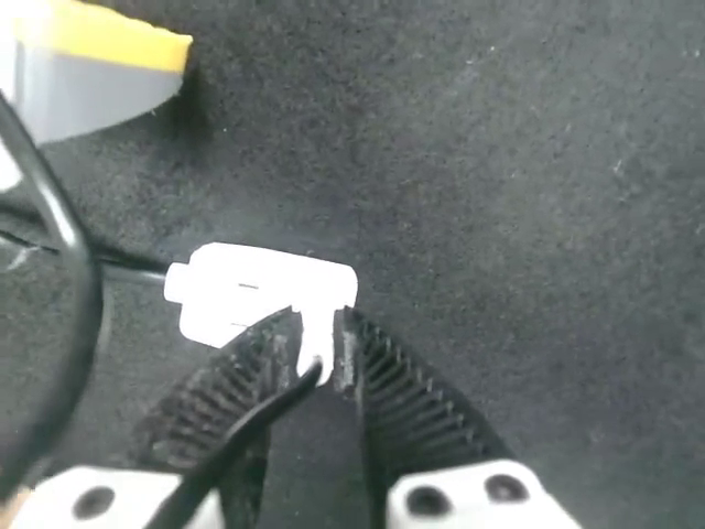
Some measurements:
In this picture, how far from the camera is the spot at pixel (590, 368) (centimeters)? Depth: 16.6 cm.
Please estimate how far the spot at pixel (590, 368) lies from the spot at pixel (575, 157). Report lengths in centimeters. My estimate is 6.9 cm.
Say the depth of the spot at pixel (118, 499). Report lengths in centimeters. That's 7.3 cm.
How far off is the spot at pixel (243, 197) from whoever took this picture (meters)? 0.158 m.
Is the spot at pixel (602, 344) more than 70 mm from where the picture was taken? yes
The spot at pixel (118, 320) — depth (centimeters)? Estimated at 16.8 cm.
